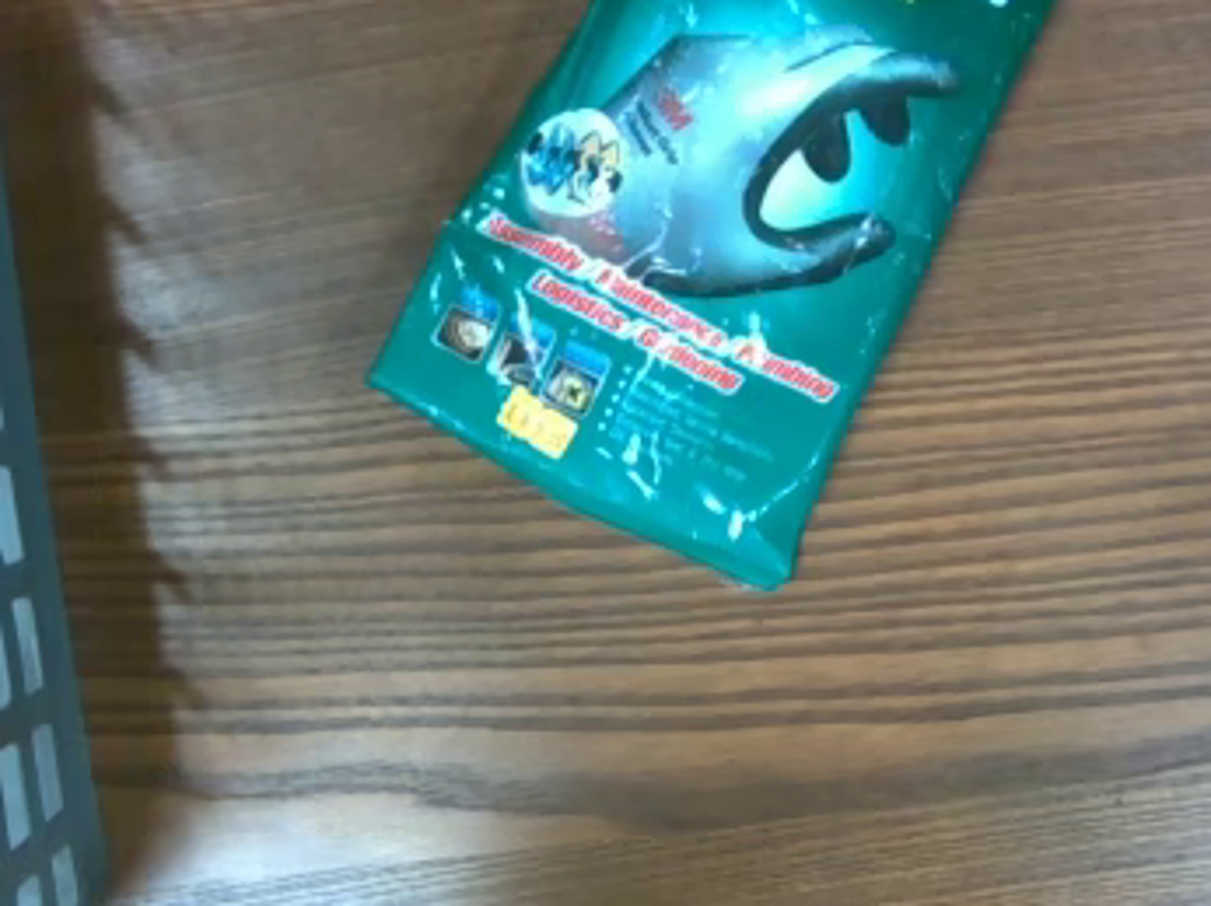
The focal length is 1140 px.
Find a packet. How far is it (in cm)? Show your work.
Position in the image: (656, 309)
Edge pixels: (541, 87), (923, 269)
Size in pixels = √((923 - 541)² + (269 - 87)²) = 423 px
Real size ≈ 12.5 cm
Distance = focal length · real size / size in pixels = 1140 · 12.5 / 423 = 33.7 cm
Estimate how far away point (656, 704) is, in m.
0.365
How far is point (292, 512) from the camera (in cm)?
35.7
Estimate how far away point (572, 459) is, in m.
0.339
